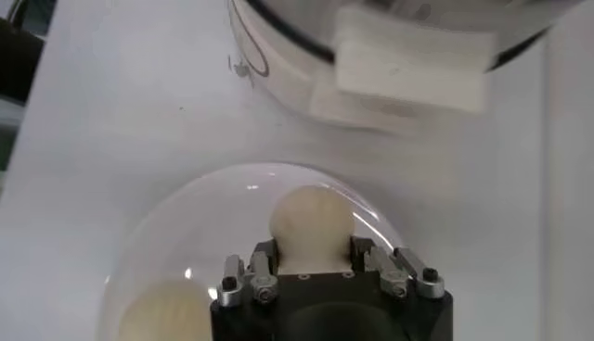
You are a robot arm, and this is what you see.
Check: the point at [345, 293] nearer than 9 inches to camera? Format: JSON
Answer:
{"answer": true}
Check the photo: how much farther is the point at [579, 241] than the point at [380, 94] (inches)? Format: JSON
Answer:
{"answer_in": 8.1}
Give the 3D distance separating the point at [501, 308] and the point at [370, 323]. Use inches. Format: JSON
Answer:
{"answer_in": 12.4}
